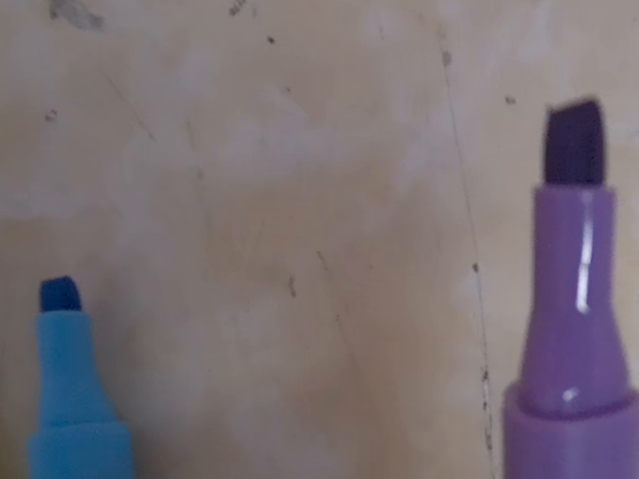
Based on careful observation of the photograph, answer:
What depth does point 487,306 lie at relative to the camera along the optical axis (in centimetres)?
12.5

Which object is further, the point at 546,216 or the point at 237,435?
the point at 237,435

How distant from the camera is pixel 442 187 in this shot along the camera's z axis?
0.439 ft

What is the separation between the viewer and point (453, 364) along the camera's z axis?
0.406ft

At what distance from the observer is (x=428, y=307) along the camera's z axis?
0.128 m

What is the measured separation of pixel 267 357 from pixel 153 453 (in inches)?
1.03

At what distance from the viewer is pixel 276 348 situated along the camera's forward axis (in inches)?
5.25

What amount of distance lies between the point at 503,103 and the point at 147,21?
0.240 feet

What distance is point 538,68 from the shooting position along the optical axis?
136mm

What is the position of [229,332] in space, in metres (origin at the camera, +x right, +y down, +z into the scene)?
(-0.016, 0.017, 0.136)

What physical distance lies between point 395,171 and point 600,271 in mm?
84

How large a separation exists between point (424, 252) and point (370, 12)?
50mm

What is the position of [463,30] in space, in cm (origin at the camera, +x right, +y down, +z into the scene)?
(3.1, -4.2, 14.2)

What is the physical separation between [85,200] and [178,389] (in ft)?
0.129

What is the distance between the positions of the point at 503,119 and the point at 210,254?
0.064 meters

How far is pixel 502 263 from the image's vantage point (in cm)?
12.7

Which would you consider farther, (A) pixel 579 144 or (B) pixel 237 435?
(B) pixel 237 435

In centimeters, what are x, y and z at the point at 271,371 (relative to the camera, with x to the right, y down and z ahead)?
(-0.9, 2.4, 13.2)

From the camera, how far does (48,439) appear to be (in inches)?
4.97

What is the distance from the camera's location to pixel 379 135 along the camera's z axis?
0.140 metres
